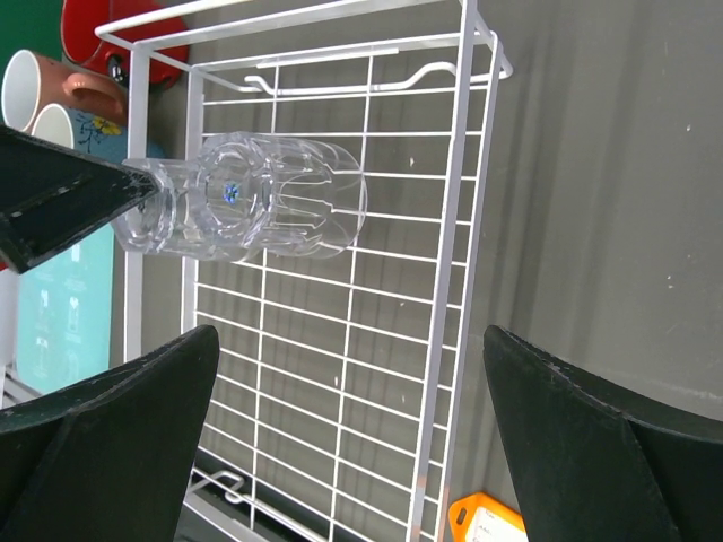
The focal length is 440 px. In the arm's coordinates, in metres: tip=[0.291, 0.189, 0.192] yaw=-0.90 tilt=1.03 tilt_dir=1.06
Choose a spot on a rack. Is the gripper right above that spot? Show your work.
Rack: pixel (287, 316)
Going straight down, the gripper lands at: (438, 322)
Gap right in the picture ~ -0.179 m
Gap up in the picture ~ -0.007 m
Picture right, in the arm's axes = (cos(yaw), sin(yaw)) = (cos(-0.90), sin(-0.90)) = (0.622, -0.783)
Picture up, in the arm's axes = (-sin(yaw), cos(yaw)) = (0.783, 0.622)
Move = gap right * picture right + gap up * picture up = -0.179 * (0.622, -0.783) + (-0.007) * (0.783, 0.622) = (-0.117, 0.136) m
New position = tip + move = (0.291, 0.189) + (-0.117, 0.136) = (0.174, 0.325) m
Length of the move = sqrt((-0.117)**2 + 0.136**2) = 0.179 m
Lined up (within 0.02 m)? 0.179 >= 0.02, so no
